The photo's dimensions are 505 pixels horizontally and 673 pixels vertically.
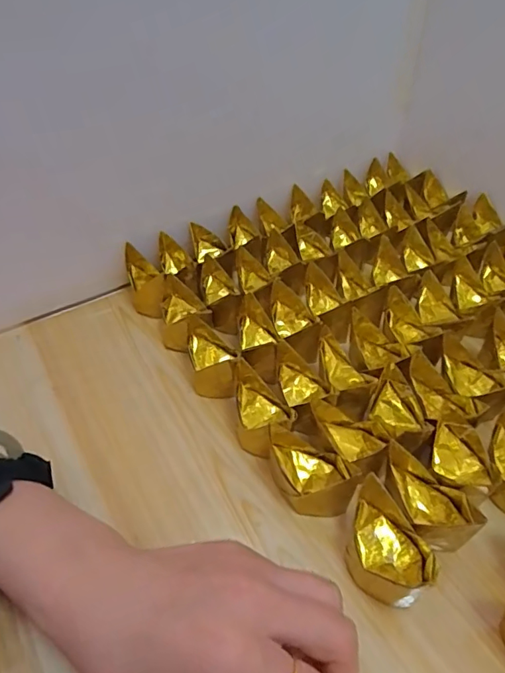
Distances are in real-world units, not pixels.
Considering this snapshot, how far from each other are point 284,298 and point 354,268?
0.228 ft

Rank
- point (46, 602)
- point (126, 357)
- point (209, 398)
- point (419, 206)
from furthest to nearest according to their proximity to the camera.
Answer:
1. point (419, 206)
2. point (126, 357)
3. point (209, 398)
4. point (46, 602)

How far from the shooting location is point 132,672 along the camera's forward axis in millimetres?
186

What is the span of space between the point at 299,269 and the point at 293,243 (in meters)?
0.068

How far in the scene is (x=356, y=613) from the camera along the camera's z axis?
0.794ft

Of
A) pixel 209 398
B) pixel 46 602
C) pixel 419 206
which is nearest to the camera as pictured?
pixel 46 602

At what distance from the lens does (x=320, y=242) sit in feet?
1.450

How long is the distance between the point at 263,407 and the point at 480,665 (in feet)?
0.569

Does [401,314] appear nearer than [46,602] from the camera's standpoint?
No

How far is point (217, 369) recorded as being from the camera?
32.1 cm

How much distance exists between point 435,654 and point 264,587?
0.101m

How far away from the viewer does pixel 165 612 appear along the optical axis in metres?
0.192

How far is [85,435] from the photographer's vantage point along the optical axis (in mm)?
330

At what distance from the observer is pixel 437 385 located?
0.322 metres

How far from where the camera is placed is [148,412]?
34.3 centimetres

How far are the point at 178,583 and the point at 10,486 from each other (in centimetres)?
10.0

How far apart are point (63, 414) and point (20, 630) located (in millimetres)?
137

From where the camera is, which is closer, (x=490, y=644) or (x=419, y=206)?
(x=490, y=644)

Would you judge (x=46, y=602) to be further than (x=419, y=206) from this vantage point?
No

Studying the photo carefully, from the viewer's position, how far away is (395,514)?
0.257 m

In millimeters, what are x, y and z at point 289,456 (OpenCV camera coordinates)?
(22, 70, 283)

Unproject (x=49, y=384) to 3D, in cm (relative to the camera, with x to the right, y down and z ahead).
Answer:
(-14.9, 3.5, 36.3)

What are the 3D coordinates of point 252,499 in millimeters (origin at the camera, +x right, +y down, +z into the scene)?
(0, 97, 290)
